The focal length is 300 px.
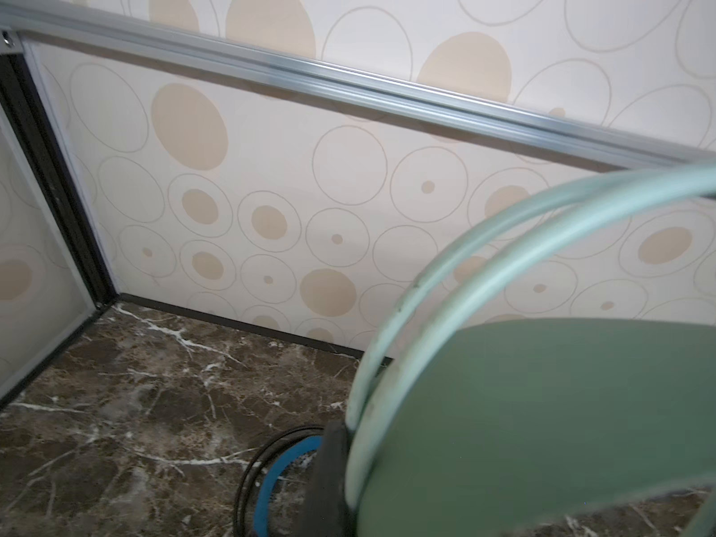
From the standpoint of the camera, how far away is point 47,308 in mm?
498

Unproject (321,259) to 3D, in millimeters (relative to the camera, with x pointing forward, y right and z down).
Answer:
(508, -62, -14)

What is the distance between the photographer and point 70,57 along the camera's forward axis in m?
0.369

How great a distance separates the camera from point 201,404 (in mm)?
452

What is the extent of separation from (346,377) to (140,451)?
30.7 cm

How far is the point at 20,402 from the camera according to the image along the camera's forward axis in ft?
1.332

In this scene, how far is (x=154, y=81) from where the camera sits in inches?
14.73

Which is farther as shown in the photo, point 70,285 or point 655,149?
point 70,285

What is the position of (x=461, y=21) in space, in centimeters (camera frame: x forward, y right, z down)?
(31.0, 10.5, -23.8)

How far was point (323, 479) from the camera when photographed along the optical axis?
72 mm

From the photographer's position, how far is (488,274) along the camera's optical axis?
66 mm

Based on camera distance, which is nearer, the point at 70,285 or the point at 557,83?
the point at 557,83

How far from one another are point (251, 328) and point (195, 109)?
36.0 cm

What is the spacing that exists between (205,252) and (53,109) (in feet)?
0.872

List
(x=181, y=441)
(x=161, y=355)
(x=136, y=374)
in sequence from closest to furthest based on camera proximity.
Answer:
(x=181, y=441), (x=136, y=374), (x=161, y=355)

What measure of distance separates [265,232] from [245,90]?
7.59 inches

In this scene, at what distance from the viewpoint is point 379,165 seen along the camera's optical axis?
1.334 ft
